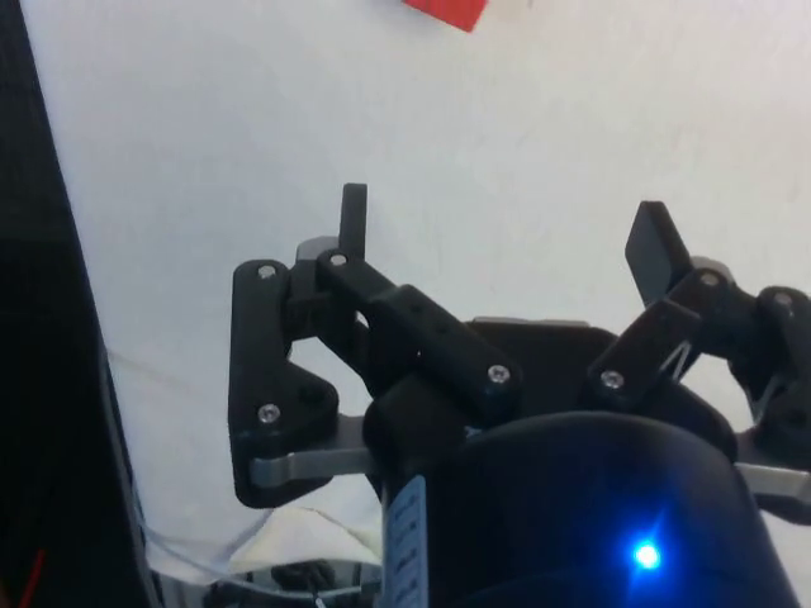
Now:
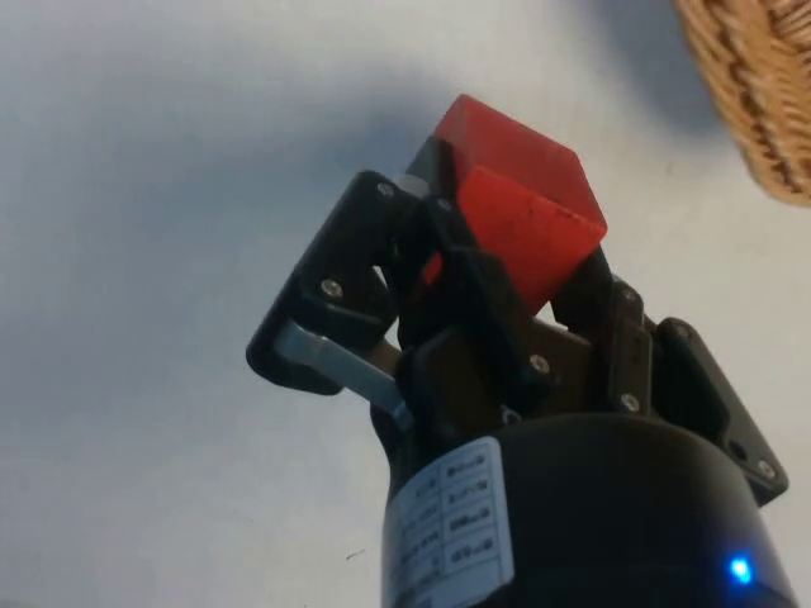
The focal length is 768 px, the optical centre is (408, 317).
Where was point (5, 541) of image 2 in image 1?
[122, 288]
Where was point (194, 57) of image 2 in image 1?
out of view
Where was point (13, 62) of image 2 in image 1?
out of view
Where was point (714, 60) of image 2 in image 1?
out of view
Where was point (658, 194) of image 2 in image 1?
out of view
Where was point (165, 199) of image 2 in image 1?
out of view
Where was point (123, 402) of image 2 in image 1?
[204, 148]
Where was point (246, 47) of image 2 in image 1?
out of view
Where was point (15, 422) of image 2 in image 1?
[126, 168]
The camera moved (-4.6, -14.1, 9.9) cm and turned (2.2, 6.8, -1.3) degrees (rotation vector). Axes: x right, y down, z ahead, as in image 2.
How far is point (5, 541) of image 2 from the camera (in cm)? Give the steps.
Same point in image 1: (122, 288)
Lens distortion: small
Without the rotation = (122, 288) rotated by (-2.2, -6.8, 1.3) degrees = (14, 309)
Disparity in y = 309 − 541 = -232 px
Pixels from centre = 309 − 317 = -8 px
Depth = (focal length × move down − pixels from centre × move ahead) / disparity = (768 × (-14.1) − (-8) × 9.9) / (-232) = (-10828.8 − (-79.2)) / (-232) = -10749.6 / (-232) = 46.3 cm
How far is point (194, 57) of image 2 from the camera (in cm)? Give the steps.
Same point in image 1: out of view, so can't triangulate
Depth by eye ≈ 29.0 cm
